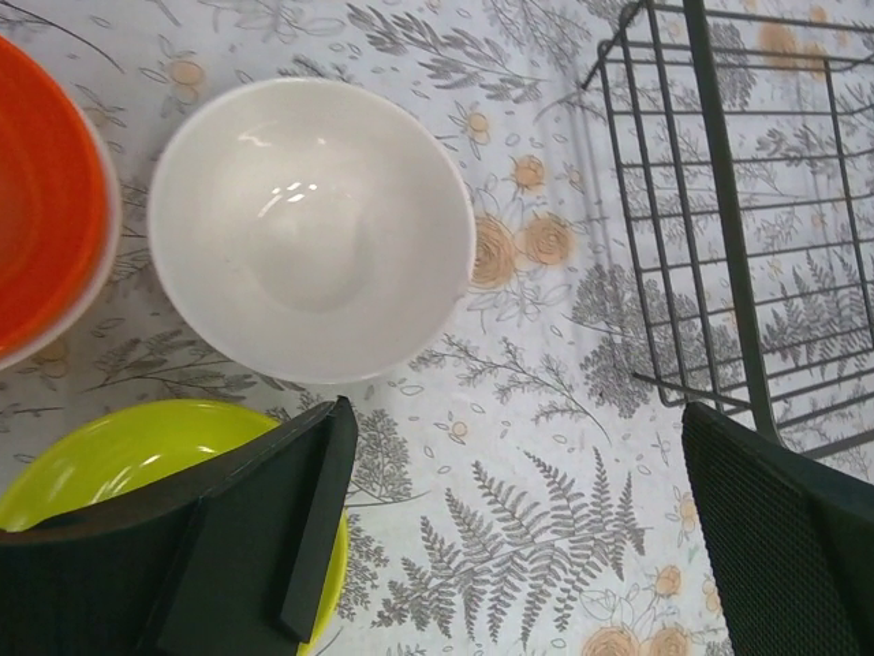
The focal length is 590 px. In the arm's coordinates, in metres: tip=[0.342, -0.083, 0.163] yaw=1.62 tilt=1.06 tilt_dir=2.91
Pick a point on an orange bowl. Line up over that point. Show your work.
Orange bowl: pixel (10, 192)
Where the gripper would land: (382, 406)
Offset right in the image ≈ -0.140 m
Offset up in the image ≈ 0.074 m
Image right, in the arm's axes = (cos(yaw), sin(yaw)) = (cos(1.62), sin(1.62)) = (-0.049, 0.999)
Image up, in the arm's axes = (-sin(yaw), cos(yaw)) = (-0.999, -0.049)
Move = offset right × image right + offset up × image up = -0.140 × (-0.049, 0.999) + 0.074 × (-0.999, -0.049) = (-0.067, -0.143) m
New position = tip + move = (0.342, -0.083) + (-0.067, -0.143) = (0.275, -0.226) m
Distance to move = √((-0.067)² + (-0.143)²) = 0.158 m
Lined up before moving (within 0.02 m)? 0.158 ≥ 0.02, so no
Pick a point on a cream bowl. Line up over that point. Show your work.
Cream bowl: pixel (310, 224)
Where the gripper would land: (382, 406)
Offset right in the image ≈ -0.038 m
Offset up in the image ≈ 0.084 m
Image right, in the arm's axes = (cos(yaw), sin(yaw)) = (cos(1.62), sin(1.62)) = (-0.049, 0.999)
Image up, in the arm's axes = (-sin(yaw), cos(yaw)) = (-0.999, -0.049)
Move = offset right × image right + offset up × image up = -0.038 × (-0.049, 0.999) + 0.084 × (-0.999, -0.049) = (-0.082, -0.042) m
New position = tip + move = (0.342, -0.083) + (-0.082, -0.042) = (0.260, -0.125) m
Distance to move = √((-0.082)² + (-0.042)²) = 0.092 m
Lined up before moving (within 0.02 m)? 0.092 ≥ 0.02, so no
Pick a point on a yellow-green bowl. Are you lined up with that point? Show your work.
Yellow-green bowl: pixel (105, 458)
Where the gripper would land: (382, 406)
Offset right in the image ≈ -0.107 m
Offset up in the image ≈ -0.019 m
Image right, in the arm's axes = (cos(yaw), sin(yaw)) = (cos(1.62), sin(1.62)) = (-0.049, 0.999)
Image up, in the arm's axes = (-sin(yaw), cos(yaw)) = (-0.999, -0.049)
Move = offset right × image right + offset up × image up = -0.107 × (-0.049, 0.999) + (-0.019) × (-0.999, -0.049) = (0.024, -0.106) m
New position = tip + move = (0.342, -0.083) + (0.024, -0.106) = (0.366, -0.189) m
Distance to move = √(0.024² + (-0.106)²) = 0.109 m
Lined up (within 0.02 m)? 0.109 ≥ 0.02, so no
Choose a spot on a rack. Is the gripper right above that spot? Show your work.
Rack: pixel (829, 205)
Where the gripper would land: (382, 406)
Offset right in the image ≈ 0.326 m
Offset up in the image ≈ 0.148 m
Image right, in the arm's axes = (cos(yaw), sin(yaw)) = (cos(1.62), sin(1.62)) = (-0.049, 0.999)
Image up, in the arm's axes = (-sin(yaw), cos(yaw)) = (-0.999, -0.049)
Move = offset right × image right + offset up × image up = 0.326 × (-0.049, 0.999) + 0.148 × (-0.999, -0.049) = (-0.164, 0.318) m
New position = tip + move = (0.342, -0.083) + (-0.164, 0.318) = (0.178, 0.235) m
Distance to move = √((-0.164)² + 0.318²) = 0.358 m
Lined up (within 0.02 m)? 0.358 ≥ 0.02, so no
